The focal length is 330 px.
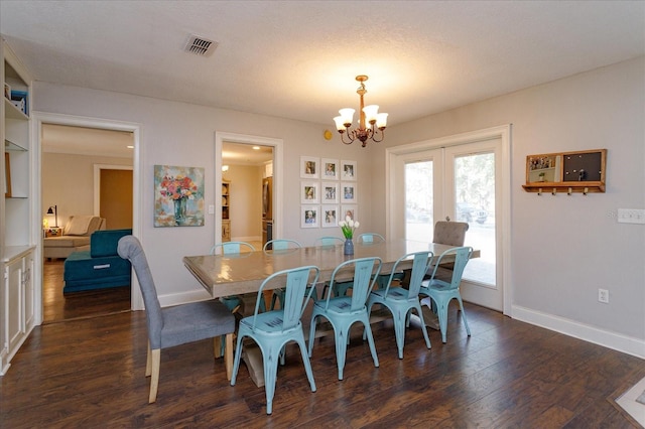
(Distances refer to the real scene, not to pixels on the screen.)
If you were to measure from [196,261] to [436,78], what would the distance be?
9.13 ft

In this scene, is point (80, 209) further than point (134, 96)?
Yes

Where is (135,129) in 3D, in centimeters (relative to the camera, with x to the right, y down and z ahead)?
(-211, -96, 371)

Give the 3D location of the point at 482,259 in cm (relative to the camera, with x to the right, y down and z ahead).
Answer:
(195, 55, 401)

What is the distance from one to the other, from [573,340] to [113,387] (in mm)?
3762

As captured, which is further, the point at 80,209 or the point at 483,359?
the point at 80,209

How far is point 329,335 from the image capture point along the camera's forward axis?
3.03m

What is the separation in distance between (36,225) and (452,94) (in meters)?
4.51

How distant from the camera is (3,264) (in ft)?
7.95

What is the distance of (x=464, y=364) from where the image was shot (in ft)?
8.29

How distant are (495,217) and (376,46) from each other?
2.47 meters

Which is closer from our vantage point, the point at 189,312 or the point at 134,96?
the point at 189,312

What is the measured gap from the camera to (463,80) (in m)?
3.24

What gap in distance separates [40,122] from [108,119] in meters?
0.57

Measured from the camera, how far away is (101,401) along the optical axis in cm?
203

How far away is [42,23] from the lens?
2.24 m

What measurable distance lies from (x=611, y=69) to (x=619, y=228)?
138cm

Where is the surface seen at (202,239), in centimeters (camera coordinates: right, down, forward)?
(-151, 31, 412)

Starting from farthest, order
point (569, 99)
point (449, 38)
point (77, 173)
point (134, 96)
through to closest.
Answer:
point (77, 173) → point (134, 96) → point (569, 99) → point (449, 38)

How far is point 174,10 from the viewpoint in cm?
208

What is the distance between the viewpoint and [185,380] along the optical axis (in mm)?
2285

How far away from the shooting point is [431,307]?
11.7ft

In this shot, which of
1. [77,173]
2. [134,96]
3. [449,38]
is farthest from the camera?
[77,173]
